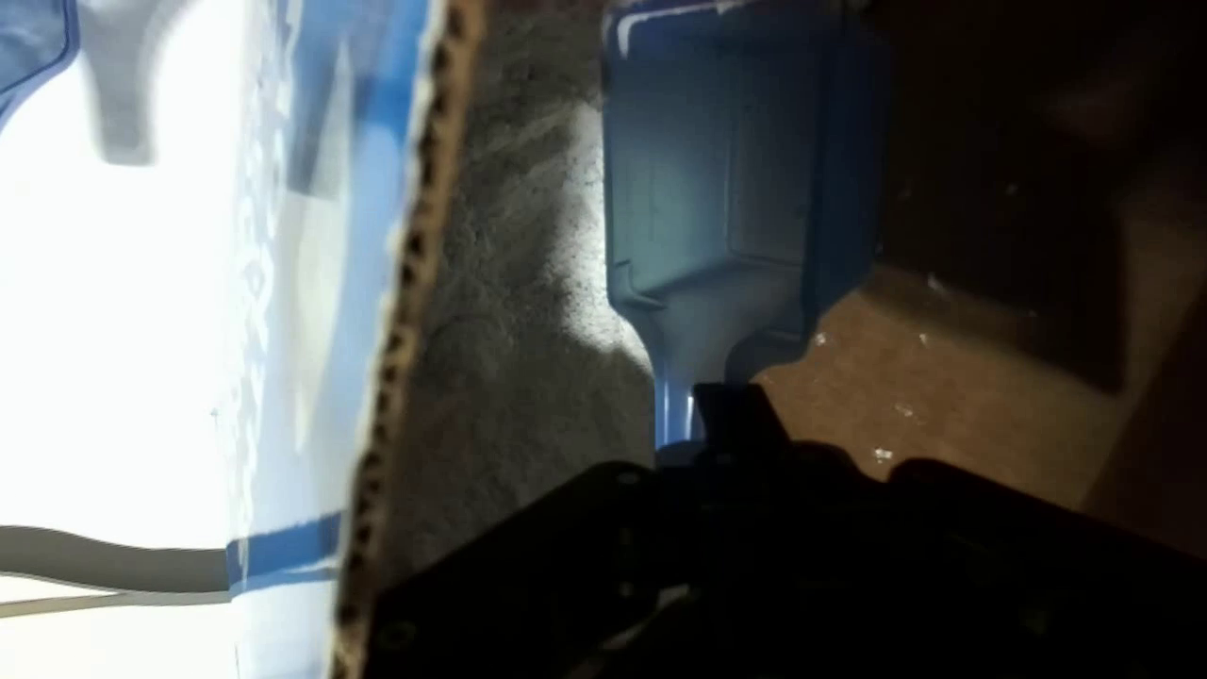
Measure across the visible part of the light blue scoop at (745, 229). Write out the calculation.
Real size ≈ 6.4 cm
Edge pixels: (605, 229), (877, 229)
Size in pixels = 877 - 605 = 272 px
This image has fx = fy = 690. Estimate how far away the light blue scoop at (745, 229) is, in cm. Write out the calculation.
Distance from the camera = focal length × real size / size in pixels = 690 × 6.4 / 272 = 16.2 cm
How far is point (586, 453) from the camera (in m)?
0.288
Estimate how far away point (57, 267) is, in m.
0.246
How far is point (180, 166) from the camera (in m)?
0.250
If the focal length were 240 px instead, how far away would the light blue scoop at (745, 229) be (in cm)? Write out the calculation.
Distance from the camera = focal length × real size / size in pixels = 240 × 6.4 / 272 = 5.6 cm
